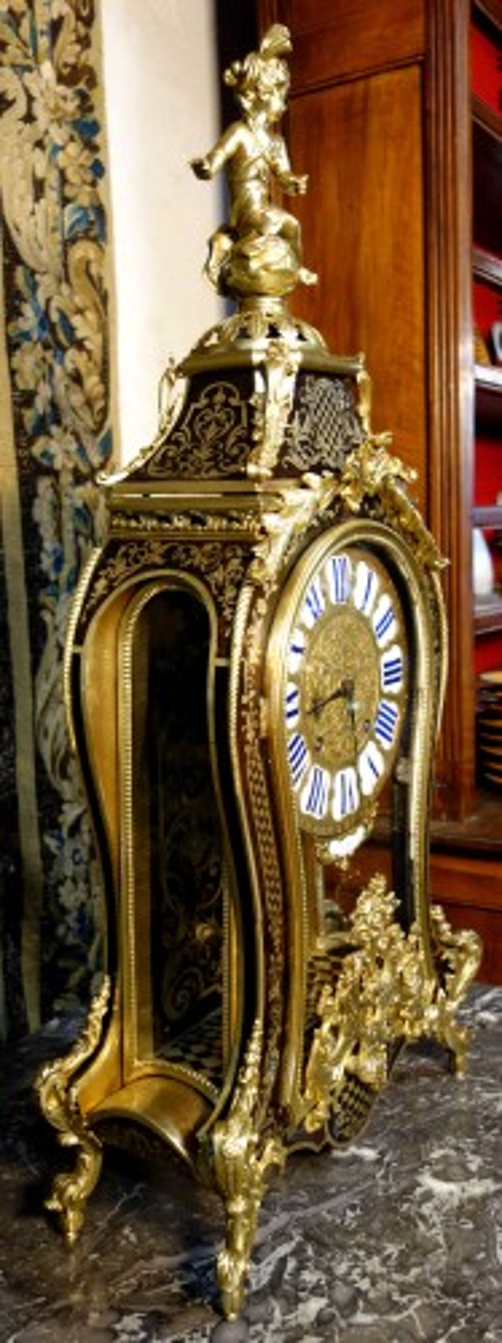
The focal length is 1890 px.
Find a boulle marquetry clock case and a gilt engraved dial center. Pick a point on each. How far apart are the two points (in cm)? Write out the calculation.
Boulle marquetry clock case: pixel (253, 748), depth ≈ 127.9 cm
Gilt engraved dial center: pixel (339, 686), depth ≈ 138.9 cm
Offset in the image plane ≈ 7.5 cm
Depth offset = 138.9 - 127.9 = 11.0 cm
Total distance = √(offset in the image plane² + depth offset²) = √(7.5² + 11.0²) = 13.3 cm
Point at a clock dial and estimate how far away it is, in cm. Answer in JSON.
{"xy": [344, 694], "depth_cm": 139.6}
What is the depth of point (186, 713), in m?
1.433
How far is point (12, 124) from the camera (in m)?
1.618
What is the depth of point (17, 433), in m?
1.649
